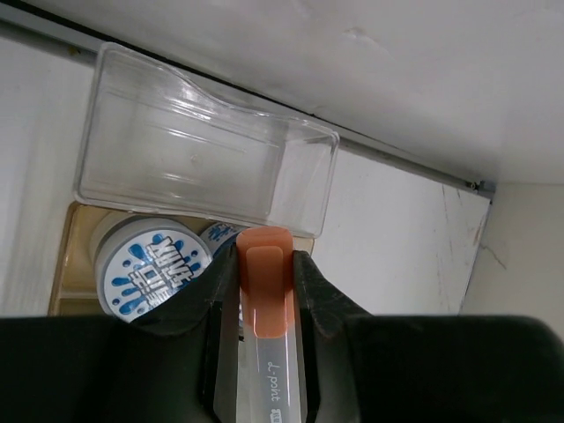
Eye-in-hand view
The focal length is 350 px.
**Question:** Say the depth of the surface at (359,123). No need to be exact.
**Answer:** Approx. 37 cm

**Question:** Say the depth of the surface at (467,129). No need to be exact.
**Answer:** Approx. 32 cm

**Question:** Say the depth of the surface at (380,241). No need to be exact.
**Answer:** Approx. 40 cm

**Question:** Say the depth of the surface at (4,255). No need to be exact.
**Answer:** Approx. 21 cm

